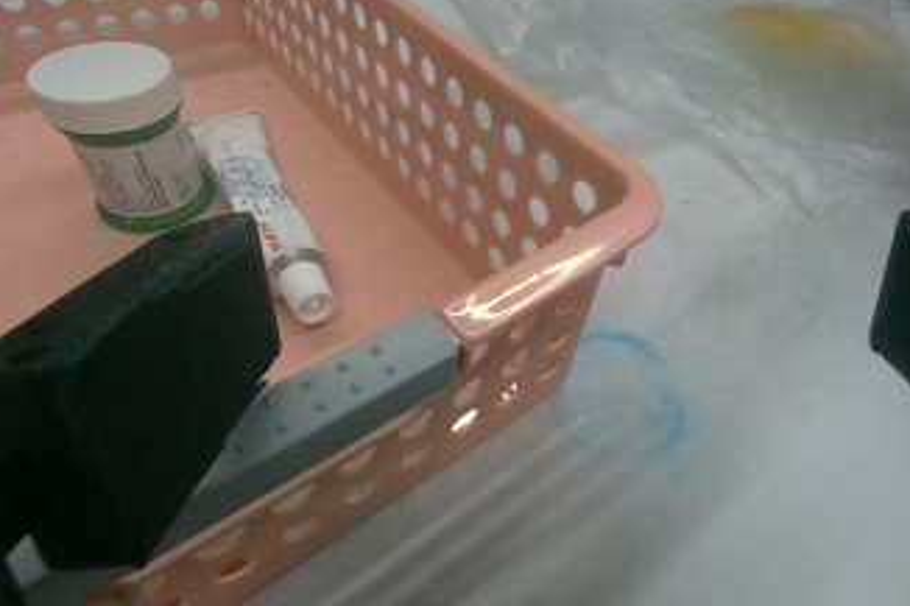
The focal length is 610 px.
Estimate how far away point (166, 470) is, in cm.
6.2
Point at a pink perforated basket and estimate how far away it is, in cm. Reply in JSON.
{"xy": [475, 208], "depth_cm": 20.4}
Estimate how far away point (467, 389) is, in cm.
15.5
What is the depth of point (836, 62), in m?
0.392
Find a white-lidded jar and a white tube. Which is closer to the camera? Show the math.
White-lidded jar: pixel (107, 90), depth ≈ 18.9 cm
White tube: pixel (230, 135), depth ≈ 24.8 cm
Compare the depths: 18.9 < 24.8
Closer to the camera: white-lidded jar
